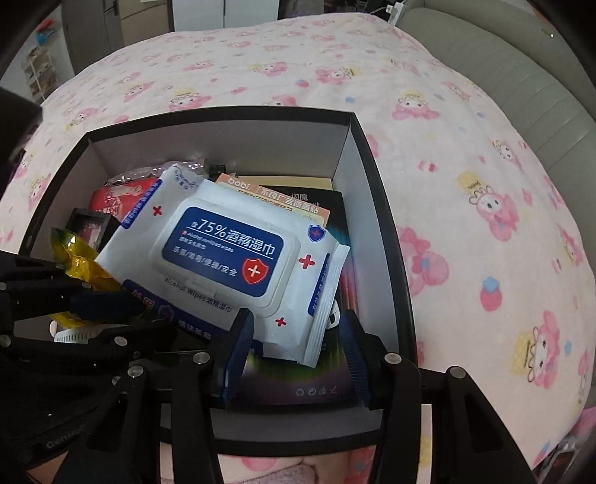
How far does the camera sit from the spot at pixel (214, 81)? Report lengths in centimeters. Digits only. 35.0
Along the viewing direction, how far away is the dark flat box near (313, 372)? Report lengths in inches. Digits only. 5.6
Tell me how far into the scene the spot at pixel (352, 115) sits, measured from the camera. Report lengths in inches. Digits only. 6.9
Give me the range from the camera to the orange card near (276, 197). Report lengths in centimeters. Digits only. 19.6
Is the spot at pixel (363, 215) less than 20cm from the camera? yes
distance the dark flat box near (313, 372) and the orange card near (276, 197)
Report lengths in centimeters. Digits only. 14.4
